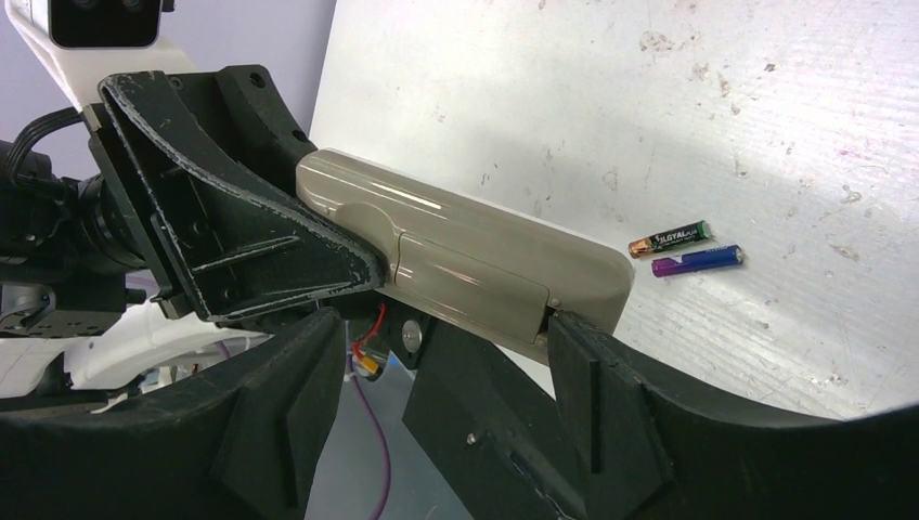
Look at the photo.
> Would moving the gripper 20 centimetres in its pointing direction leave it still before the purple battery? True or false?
False.
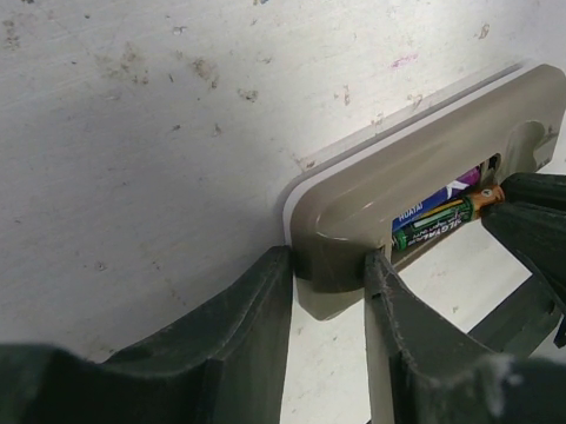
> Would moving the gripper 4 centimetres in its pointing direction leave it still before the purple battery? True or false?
False.
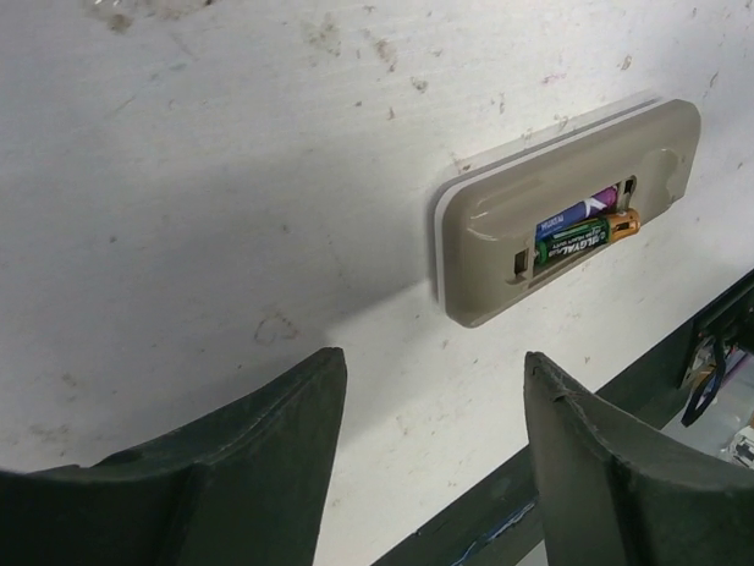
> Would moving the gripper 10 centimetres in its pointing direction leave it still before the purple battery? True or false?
False.
